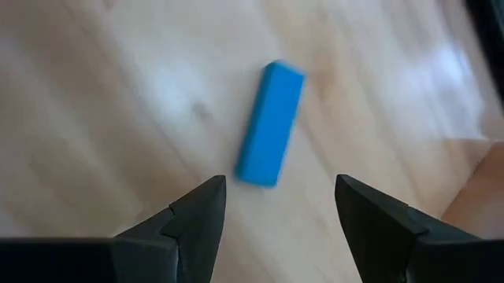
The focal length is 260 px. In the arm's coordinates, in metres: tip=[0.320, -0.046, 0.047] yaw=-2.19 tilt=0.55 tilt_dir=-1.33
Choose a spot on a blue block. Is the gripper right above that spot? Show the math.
Blue block: at (277, 101)
Where the gripper would land: (240, 177)
Gap right in the picture ≈ 0.023 m
Gap up in the picture ≈ 0.048 m
Picture right, in the arm's axes = (cos(yaw), sin(yaw)) = (cos(-2.19), sin(-2.19)) = (-0.580, -0.814)
Picture up, in the arm's axes = (-sin(yaw), cos(yaw)) = (0.814, -0.580)
Move = gap right × picture right + gap up × picture up = 0.023 × (-0.580, -0.814) + 0.048 × (0.814, -0.580) = (0.026, -0.047) m
New position = tip + move = (0.320, -0.046) + (0.026, -0.047) = (0.346, -0.093) m
Distance to move = √(0.026² + (-0.047)²) = 0.054 m
Lined up (within 0.02 m)? 0.054 ≥ 0.02, so no
